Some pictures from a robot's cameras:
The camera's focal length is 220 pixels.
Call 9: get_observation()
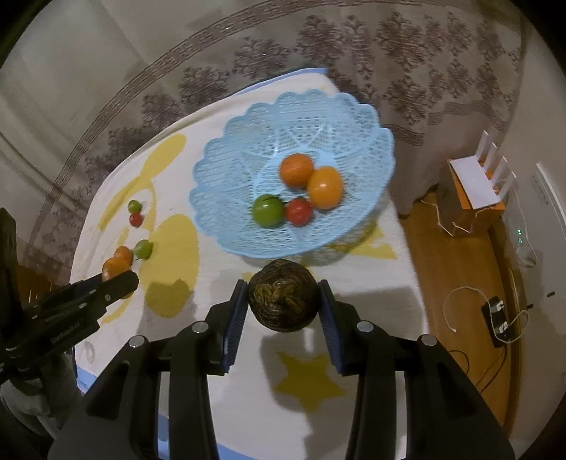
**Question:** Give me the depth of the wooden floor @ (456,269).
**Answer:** Estimated at 26.5 inches.

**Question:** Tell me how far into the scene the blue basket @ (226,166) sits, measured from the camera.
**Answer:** The camera is 10.3 inches from the blue basket @ (226,166).

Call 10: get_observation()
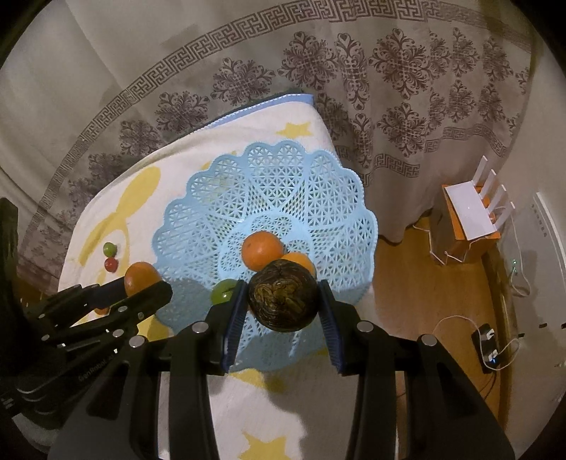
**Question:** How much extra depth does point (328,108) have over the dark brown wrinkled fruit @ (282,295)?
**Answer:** Point (328,108) is 13.4 inches farther back.

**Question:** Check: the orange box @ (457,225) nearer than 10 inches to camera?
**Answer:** Nope

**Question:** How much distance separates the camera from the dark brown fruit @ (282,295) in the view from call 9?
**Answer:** 4.1 inches, roughly.

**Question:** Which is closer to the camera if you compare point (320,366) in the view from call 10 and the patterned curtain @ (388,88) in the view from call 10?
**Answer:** Point (320,366) in the view from call 10 is in front.

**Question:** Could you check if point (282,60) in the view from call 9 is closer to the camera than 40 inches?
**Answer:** Yep

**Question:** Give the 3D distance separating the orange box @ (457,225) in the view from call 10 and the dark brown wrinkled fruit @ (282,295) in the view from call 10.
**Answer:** Close to 30.3 inches.

